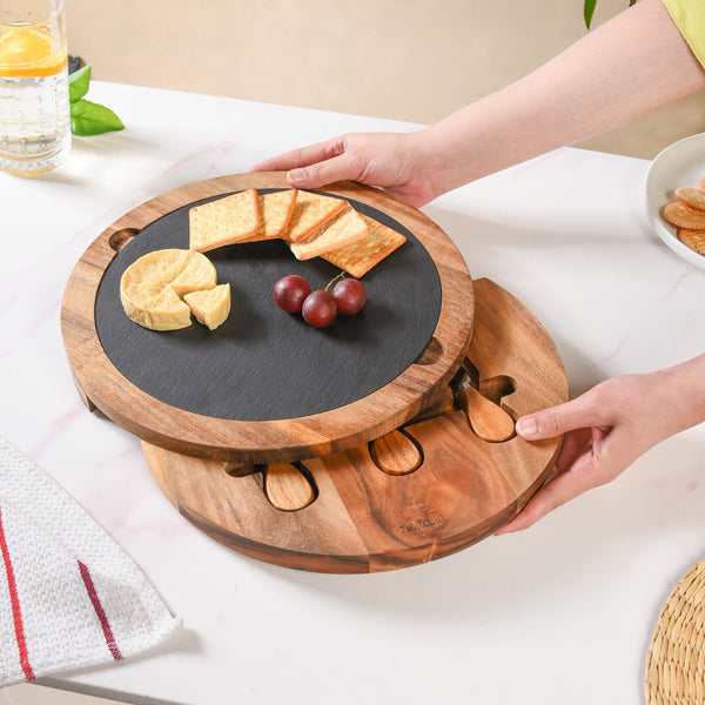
Q1. I'd like the real length of the wooden base tray seen at (389, 470), please. Report lengths in millimeters. No need to be exact. Format: JSON
A1. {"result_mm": 255}

Q2. Quick question, how long is the stack of crackers seen at (295, 227)? Report lengths in millimeters. No need to be exact. Format: JSON
A2. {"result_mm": 173}

Q3. real length of the round wooden charcuterie board seen at (262, 342)? Report lengths in millimeters. No need to be exact. Format: JSON
A3. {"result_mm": 295}

Q4. Before I do anything, I need to know how wide the cracker seen at (367, 249) is. Report lengths in millimeters. No need to be exact. Format: JSON
A4. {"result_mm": 55}

Q5. What's the distance to the stack of crackers seen at (295, 227) from the camera position? Report lengths in millimeters. No need to be exact. Format: JSON
A5. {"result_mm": 991}

